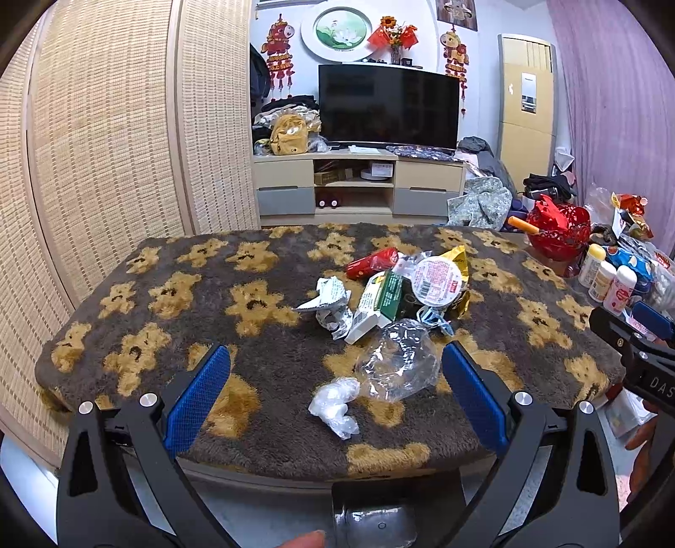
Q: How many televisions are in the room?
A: There is one television.
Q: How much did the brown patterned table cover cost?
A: The photo can't show what the cover cost, so I can't tell.
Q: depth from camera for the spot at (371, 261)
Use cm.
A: 40.4 cm
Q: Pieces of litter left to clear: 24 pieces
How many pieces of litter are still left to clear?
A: 24 pieces
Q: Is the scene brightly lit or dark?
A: Brightly lit
